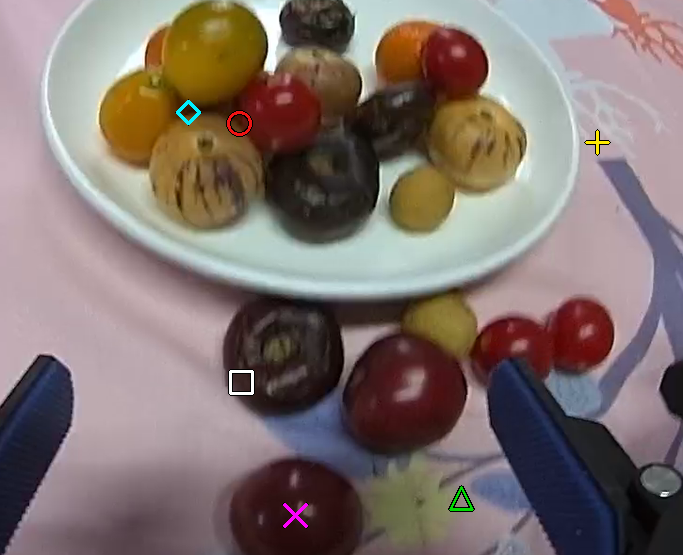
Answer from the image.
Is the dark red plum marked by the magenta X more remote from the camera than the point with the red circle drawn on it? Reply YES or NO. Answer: NO
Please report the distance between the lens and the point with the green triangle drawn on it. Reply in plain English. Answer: From the viewpoint of this photo, the point with the green triangle drawn on it is 0.193 metres away.
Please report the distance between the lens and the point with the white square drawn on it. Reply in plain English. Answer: The estimated depth of the point with the white square drawn on it from the camera is 0.191 metres.
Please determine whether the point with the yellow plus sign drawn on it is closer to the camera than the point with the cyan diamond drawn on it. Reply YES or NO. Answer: NO
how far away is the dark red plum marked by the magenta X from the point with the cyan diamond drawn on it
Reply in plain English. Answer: From the point with the cyan diamond drawn on it to the dark red plum marked by the magenta X it is 0.154 metres.
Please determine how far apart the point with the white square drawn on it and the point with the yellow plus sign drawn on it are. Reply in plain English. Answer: distance from the point with the white square drawn on it to the point with the yellow plus sign drawn on it is roughly 0.244 metres
